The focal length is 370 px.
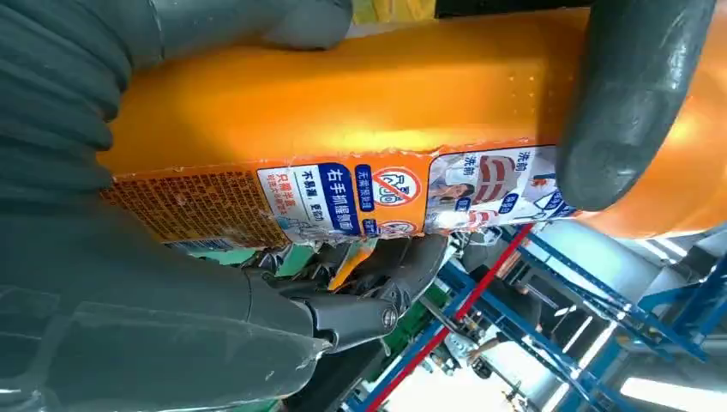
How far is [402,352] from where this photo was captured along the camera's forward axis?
2.550 metres

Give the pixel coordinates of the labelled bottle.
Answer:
[343,112]

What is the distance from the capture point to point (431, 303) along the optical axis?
2.475 m

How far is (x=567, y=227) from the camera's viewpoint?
561.6 centimetres
